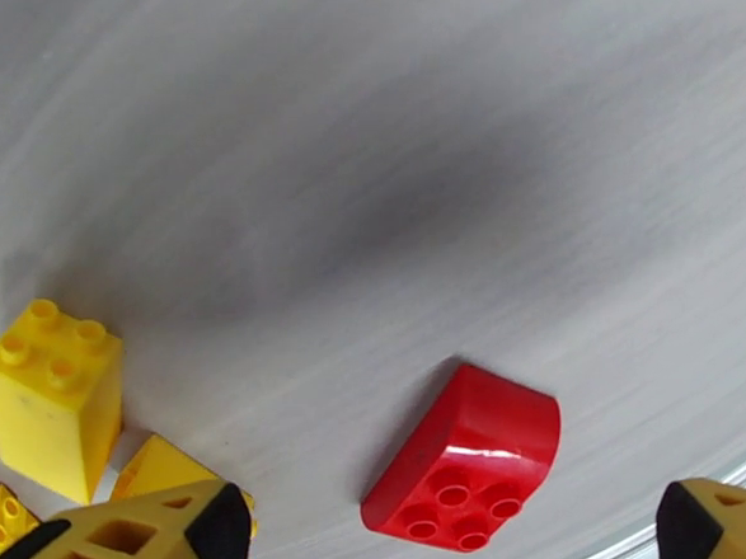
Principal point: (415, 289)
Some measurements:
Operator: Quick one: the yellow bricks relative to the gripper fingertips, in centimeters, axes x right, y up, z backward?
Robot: [-9.0, 1.5, -0.2]
